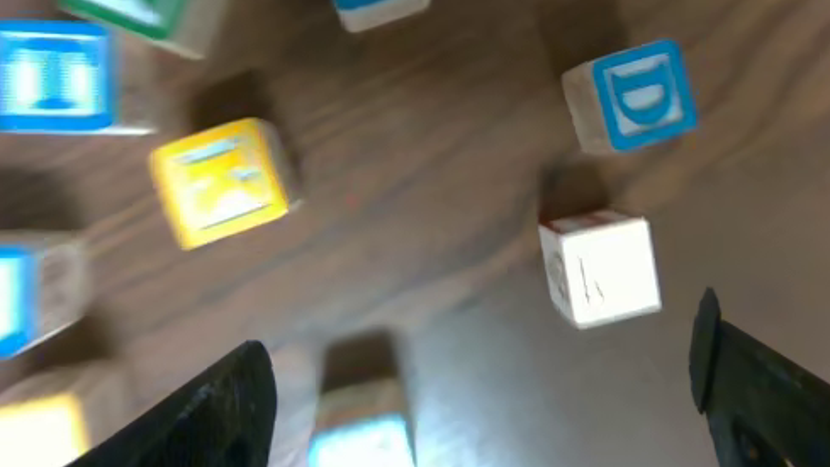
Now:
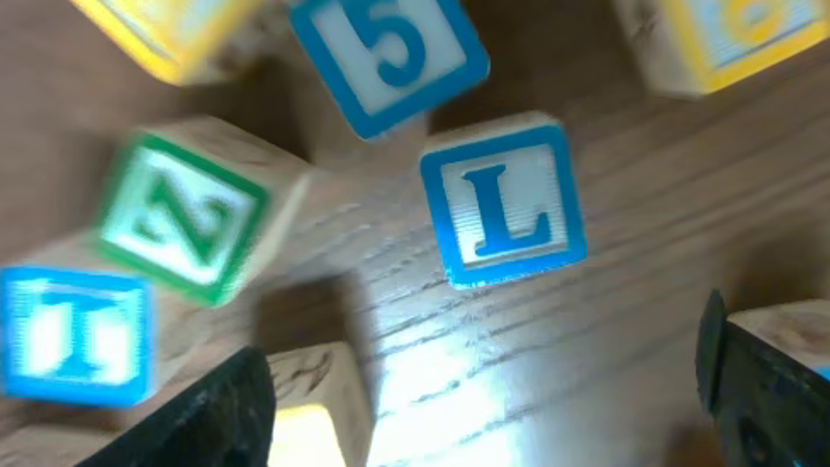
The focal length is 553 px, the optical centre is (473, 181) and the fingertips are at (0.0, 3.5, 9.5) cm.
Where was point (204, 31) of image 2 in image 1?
out of view
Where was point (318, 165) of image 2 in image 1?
out of view
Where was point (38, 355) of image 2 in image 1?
[21, 97]
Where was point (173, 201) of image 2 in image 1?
out of view
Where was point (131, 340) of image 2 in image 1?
[99, 78]
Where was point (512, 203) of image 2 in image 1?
out of view
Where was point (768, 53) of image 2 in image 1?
out of view
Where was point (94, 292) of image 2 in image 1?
[67, 37]
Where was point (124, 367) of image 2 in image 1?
[95, 102]
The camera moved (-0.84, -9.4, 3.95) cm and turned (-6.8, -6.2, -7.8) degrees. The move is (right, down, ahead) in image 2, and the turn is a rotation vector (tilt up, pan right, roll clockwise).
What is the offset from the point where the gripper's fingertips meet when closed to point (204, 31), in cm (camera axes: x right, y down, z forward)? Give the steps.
Match in image 1: out of view, so can't triangulate
Estimated depth ≈ 10.6 cm
Right of the camera = (x − centre x) × depth ÷ focal length = (204 − 473) × 10.6 ÷ 553 = -5.2 cm
Down from the camera = (y − centre y) × depth ÷ focal length = (31 − 181) × 10.6 ÷ 553 = -2.9 cm
Offset = (right, down, depth) − fingertips = (-5.2, -2.9, 10.6) − (0.0, 3.5, 9.5) = (-5.2, -6.4, 1.1) cm
Between the fingers? no
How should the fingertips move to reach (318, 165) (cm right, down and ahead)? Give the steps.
Match in image 1: out of view, so can't triangulate
Estimated depth ≈ 14.3 cm
Right of the camera = (x − centre x) × depth ÷ focal length = (318 − 473) × 14.3 ÷ 553 = -4.0 cm
Down from the camera = (y − centre y) × depth ÷ focal length = (165 − 181) × 14.3 ÷ 553 = -0.4 cm
Offset = (right, down, depth) − fingertips = (-4.0, -0.4, 14.3) − (0.0, 3.5, 9.5) = (-4.0, -3.9, 4.8) cm
Between the fingers? no
